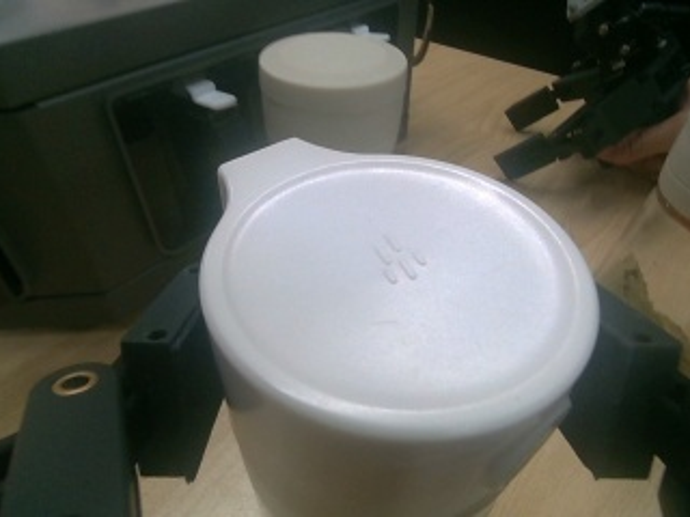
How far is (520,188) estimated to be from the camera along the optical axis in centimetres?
34.5

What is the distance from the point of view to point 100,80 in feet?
0.58

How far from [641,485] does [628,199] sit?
218 mm

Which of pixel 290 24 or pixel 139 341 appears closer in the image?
pixel 139 341

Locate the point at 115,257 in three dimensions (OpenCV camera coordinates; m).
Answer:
(-0.106, 0.000, 0.213)

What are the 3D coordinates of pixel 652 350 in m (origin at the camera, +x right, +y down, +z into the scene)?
(0.046, 0.014, 0.070)

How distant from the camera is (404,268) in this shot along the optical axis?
76 mm

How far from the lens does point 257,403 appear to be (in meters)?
0.07

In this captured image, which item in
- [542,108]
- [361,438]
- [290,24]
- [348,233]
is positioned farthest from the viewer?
[542,108]

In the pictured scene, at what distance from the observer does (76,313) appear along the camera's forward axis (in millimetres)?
223

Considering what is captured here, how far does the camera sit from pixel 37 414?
6.1cm

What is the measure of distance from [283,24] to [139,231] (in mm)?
124

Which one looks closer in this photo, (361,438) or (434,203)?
(361,438)

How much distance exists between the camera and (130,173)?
20.1 centimetres

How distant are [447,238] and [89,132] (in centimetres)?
16.2

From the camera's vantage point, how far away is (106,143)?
0.620 ft

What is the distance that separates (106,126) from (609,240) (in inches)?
11.46

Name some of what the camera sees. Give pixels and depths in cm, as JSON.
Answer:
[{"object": "flat tabbed lid", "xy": [397, 281], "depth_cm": 7.4}]
